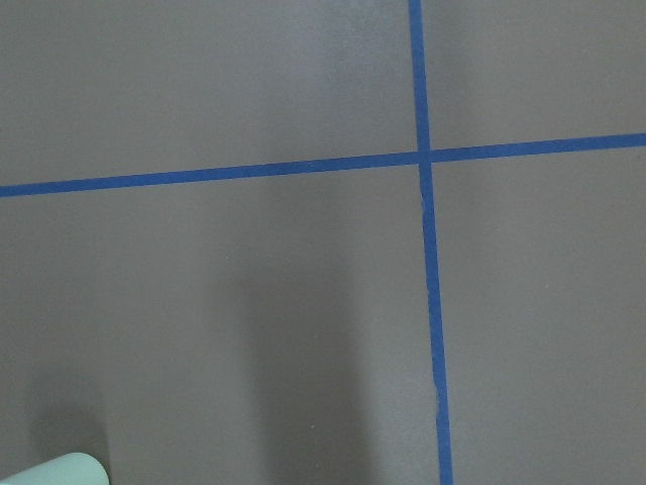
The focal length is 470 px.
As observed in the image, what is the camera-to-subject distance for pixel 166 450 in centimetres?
39.7

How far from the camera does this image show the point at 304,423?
1.254 feet

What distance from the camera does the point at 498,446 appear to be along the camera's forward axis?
362mm

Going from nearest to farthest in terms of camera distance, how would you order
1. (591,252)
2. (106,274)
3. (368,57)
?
(591,252) < (368,57) < (106,274)

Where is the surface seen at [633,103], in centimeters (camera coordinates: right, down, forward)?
(23.9, -10.6, 35.7)

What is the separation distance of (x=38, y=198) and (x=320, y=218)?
25.9cm

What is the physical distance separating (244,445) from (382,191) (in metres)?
0.239

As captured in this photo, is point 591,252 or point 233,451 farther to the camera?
point 233,451

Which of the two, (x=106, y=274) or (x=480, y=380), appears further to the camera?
(x=106, y=274)

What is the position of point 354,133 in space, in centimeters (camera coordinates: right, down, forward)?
(2.6, -8.8, 38.4)

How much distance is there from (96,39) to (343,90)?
23.0 centimetres

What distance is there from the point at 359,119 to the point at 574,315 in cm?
22.8

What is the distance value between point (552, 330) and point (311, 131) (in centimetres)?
24.8

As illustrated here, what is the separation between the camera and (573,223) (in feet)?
1.181

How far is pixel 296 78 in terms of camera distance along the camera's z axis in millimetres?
392

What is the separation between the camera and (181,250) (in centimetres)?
40.1

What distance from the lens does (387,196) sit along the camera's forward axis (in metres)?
0.379

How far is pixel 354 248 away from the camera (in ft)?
1.252

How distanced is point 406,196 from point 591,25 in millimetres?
195

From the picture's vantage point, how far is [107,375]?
40.6 cm

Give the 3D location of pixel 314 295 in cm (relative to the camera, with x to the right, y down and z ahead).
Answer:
(-0.7, 4.5, 38.5)

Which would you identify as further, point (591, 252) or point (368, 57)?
point (368, 57)

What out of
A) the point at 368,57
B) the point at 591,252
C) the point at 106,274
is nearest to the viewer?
the point at 591,252
